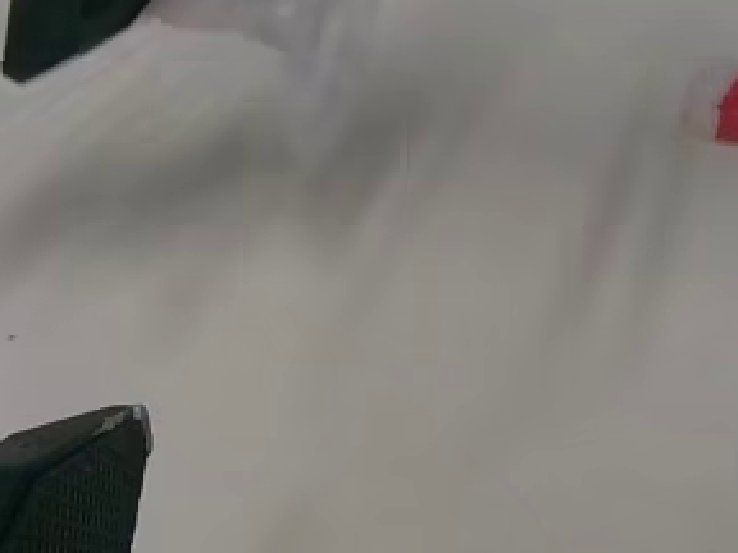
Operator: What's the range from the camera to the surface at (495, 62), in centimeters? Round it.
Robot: Depth: 38 cm.
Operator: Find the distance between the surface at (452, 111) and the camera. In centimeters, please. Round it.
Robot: Looks like 36 cm.
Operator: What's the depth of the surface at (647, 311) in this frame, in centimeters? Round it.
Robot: I'd say 25 cm.
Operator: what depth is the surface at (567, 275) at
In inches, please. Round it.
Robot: Depth: 11 in.
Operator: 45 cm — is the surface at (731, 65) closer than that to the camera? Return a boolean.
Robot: true
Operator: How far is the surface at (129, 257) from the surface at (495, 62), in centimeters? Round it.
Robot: I'd say 16 cm.
